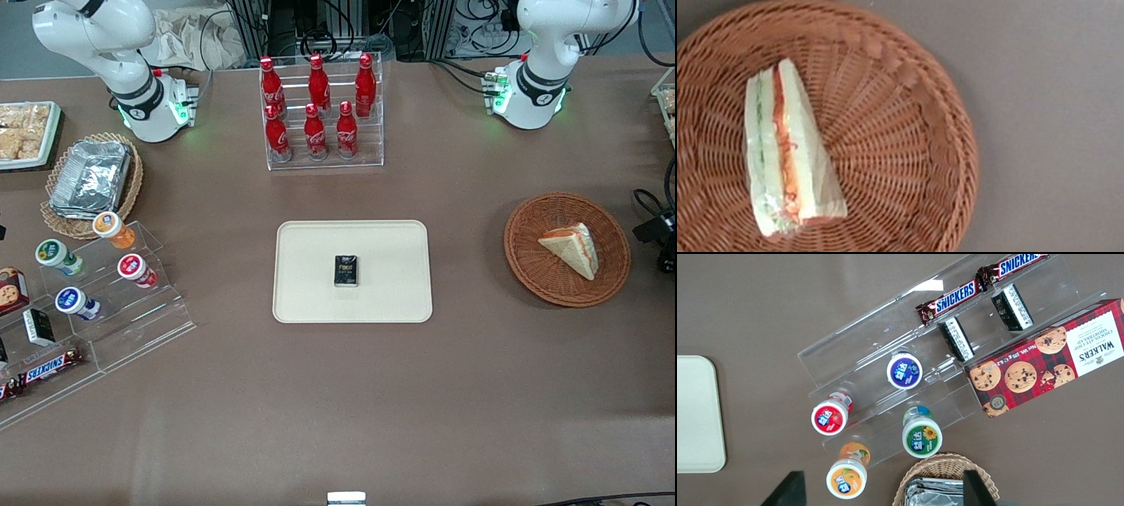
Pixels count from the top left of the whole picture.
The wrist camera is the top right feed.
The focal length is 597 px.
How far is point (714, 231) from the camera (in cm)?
56.5
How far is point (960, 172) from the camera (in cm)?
49.4
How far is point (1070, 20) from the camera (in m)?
0.507
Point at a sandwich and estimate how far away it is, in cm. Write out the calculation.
Position in the image: (786, 154)
Opposite edges: (745, 158), (819, 136)
Span in pixels = sqrt((819 - 745)**2 + (158 - 136)**2) = 77 px
True span ~ 6.3 cm
Depth = focal length * true span / span in pixels = 597 * 6.3 / 77 = 48.8 cm
